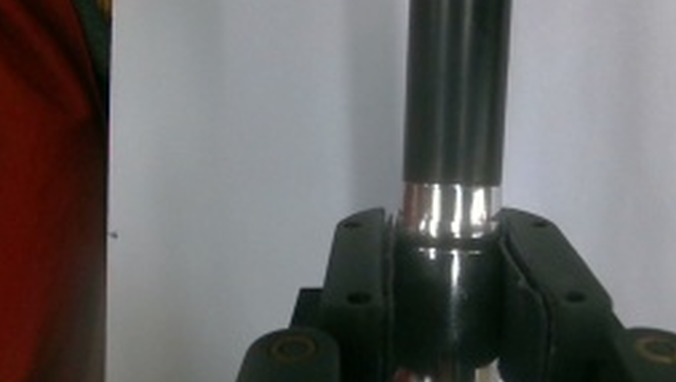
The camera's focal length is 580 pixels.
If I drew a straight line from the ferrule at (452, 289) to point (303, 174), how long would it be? Around 10.8 cm
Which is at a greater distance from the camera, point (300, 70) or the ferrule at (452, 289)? Point (300, 70)
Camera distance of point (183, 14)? Around 19.4 cm
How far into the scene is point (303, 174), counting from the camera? Around 18.2 cm
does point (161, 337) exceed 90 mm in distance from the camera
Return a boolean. True
